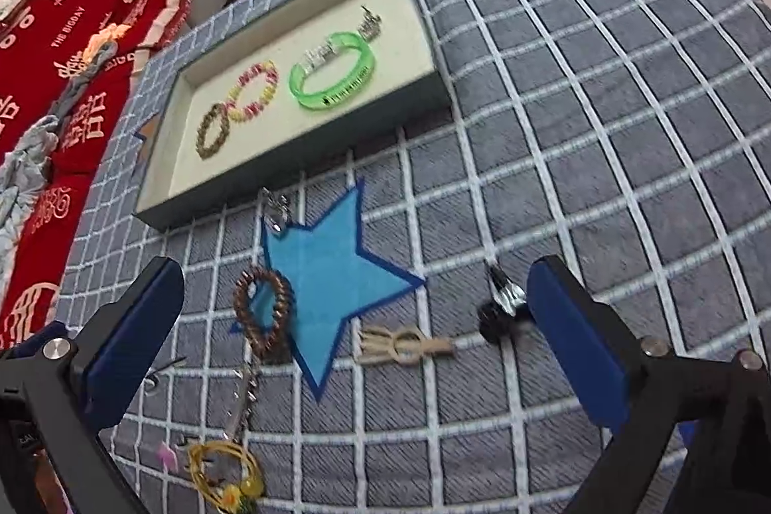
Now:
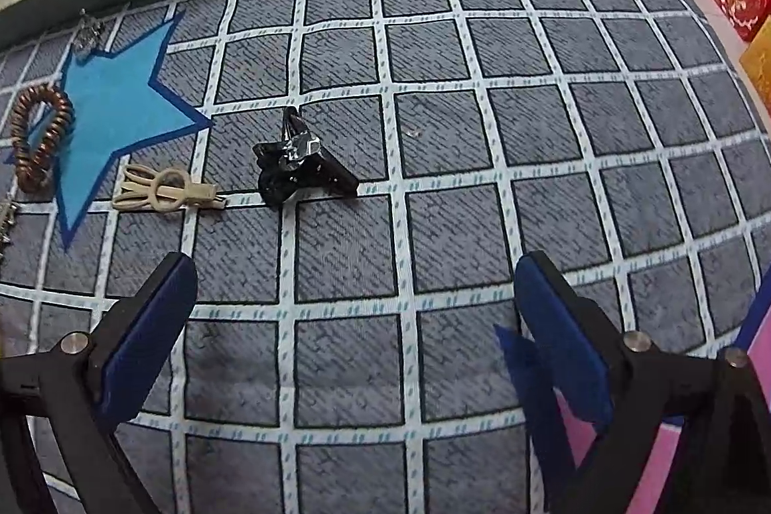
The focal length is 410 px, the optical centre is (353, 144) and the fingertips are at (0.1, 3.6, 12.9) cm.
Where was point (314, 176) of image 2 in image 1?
[522, 316]
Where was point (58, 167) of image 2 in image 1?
[290, 335]
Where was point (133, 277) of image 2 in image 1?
[388, 414]
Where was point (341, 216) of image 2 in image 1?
[546, 339]
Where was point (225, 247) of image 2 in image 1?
[462, 379]
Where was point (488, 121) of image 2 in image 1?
[643, 231]
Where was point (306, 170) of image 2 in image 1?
[518, 316]
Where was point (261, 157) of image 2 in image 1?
[483, 315]
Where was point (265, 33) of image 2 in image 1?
[447, 191]
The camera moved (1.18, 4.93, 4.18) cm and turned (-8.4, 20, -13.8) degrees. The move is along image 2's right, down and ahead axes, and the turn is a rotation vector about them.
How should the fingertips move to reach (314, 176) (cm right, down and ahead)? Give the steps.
In image 1: (522, 316)
Lens distortion: too large to triangulate
Depth ≈ 14.3 cm
Right of the camera = (x − centre x) × depth / focal length = (314 − 353) × 14.3 / 410 = -1.4 cm
Down from the camera = (y − centre y) × depth / focal length = (176 − 144) × 14.3 / 410 = 1.1 cm
Offset = (right, down, depth) − fingertips = (-1.4, 1.1, 14.3) − (0.1, 3.6, 12.9) = (-1.5, -2.5, 1.4) cm
Would the fingertips close on that exact spot? no
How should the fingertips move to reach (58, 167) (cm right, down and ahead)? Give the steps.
In image 1: (290, 335)
Lens distortion: too large to triangulate
Depth ≈ 16.5 cm
Right of the camera ≈ -14.7 cm
Down from the camera ≈ 1.1 cm
Offset = (right, down, depth) − fingertips = (-14.7, 1.1, 16.5) − (0.1, 3.6, 12.9) = (-14.8, -2.5, 3.6) cm
Would the fingertips close on that exact spot? no
